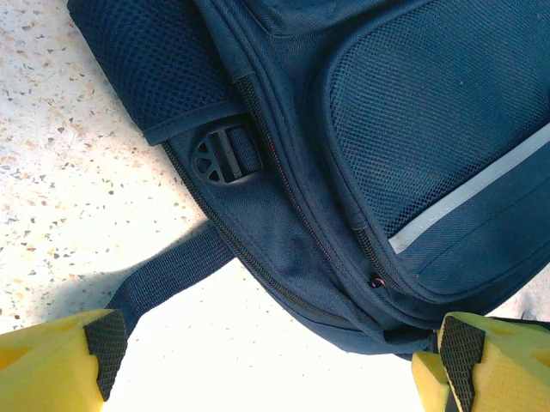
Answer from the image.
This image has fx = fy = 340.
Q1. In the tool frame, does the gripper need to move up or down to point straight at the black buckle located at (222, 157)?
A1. up

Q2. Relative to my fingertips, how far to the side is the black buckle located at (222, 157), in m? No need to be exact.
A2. 0.03 left

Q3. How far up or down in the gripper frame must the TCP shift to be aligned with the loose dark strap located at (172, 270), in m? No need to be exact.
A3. 0.05 down

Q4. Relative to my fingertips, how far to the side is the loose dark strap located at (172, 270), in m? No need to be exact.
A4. 0.06 left

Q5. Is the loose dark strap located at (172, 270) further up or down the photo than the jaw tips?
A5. up

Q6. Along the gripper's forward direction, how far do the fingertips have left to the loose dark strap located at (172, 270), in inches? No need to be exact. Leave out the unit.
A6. 3

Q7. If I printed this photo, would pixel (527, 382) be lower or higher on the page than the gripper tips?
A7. lower

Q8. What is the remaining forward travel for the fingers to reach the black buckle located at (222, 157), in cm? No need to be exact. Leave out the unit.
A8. 8

